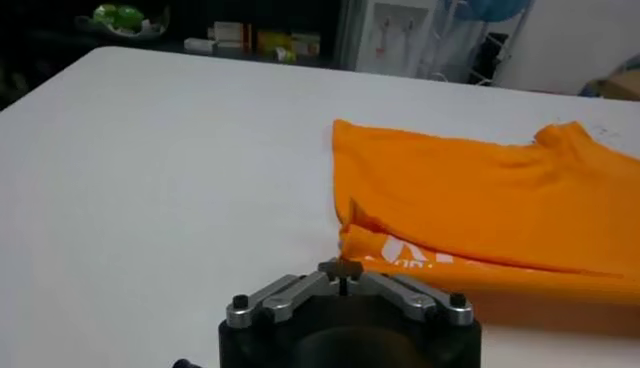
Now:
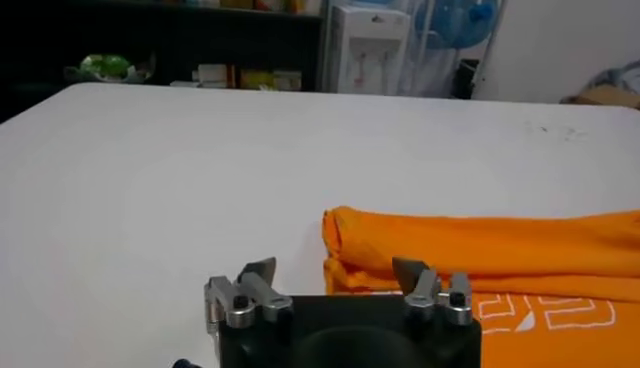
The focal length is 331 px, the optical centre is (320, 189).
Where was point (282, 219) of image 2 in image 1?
[311, 214]
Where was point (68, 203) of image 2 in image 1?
[103, 184]
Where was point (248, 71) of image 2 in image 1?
[265, 31]
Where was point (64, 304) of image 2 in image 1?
[110, 291]
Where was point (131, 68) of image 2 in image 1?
[145, 22]
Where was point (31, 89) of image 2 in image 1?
[43, 37]
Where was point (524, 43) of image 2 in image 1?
[558, 19]
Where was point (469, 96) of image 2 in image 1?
[491, 74]
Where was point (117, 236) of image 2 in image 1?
[153, 223]
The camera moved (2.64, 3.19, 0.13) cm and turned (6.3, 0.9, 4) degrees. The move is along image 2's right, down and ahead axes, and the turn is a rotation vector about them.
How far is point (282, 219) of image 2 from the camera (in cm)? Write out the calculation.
Match in image 1: (311, 214)
Lens distortion: small
Without the rotation = (311, 214) rotated by (-6.3, -0.9, -4) degrees = (309, 252)
Disparity in y = 252 - 219 = 33 px
Pixels from centre = 252 - 189 = 63 px
Depth = (focal length × move down - pixels from centre × move ahead) / disparity = (331 × 3.19 - 63 × 0.13) / 33 = (1055.89 - 8.19) / 33 = 1047.7 / 33 = 31.7 cm
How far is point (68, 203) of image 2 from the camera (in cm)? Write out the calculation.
Match in image 1: (103, 184)
Lens distortion: small
Without the rotation = (103, 184) rotated by (-6.3, -0.9, -4) degrees = (95, 236)
Disparity in y = 236 - 203 = 33 px
Pixels from centre = 236 - 189 = 47 px
Depth = (focal length × move down - pixels from centre × move ahead) / disparity = (331 × 3.19 - 47 × 0.13) / 33 = (1055.89 - 6.11) / 33 = 1049.78 / 33 = 31.8 cm
